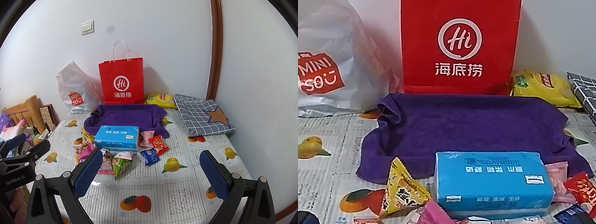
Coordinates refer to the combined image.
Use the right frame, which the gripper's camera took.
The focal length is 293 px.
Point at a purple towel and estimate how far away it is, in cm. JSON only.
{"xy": [472, 128], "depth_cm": 56.6}
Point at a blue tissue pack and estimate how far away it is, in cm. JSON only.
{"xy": [493, 183], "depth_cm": 36.7}
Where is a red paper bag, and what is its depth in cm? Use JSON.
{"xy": [460, 36], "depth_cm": 54.5}
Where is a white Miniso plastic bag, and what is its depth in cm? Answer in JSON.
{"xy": [308, 52], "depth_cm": 48.5}
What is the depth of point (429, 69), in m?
0.585
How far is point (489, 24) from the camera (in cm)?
52.9
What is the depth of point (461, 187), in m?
0.362
